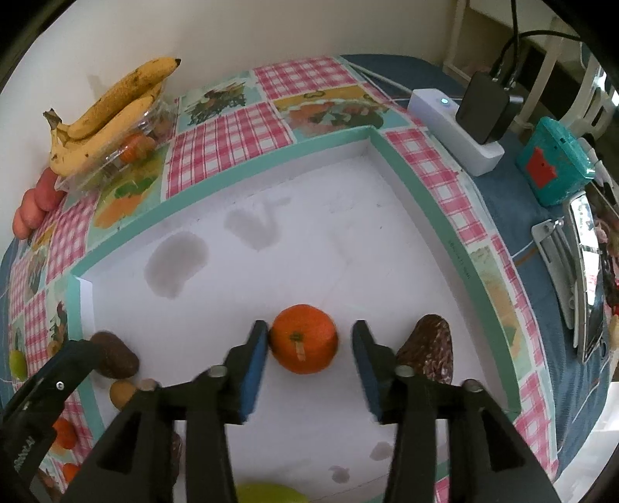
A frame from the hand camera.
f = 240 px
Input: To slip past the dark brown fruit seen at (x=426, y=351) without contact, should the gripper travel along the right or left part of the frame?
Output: left
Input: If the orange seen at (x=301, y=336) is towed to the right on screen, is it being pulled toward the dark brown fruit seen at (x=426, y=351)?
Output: yes
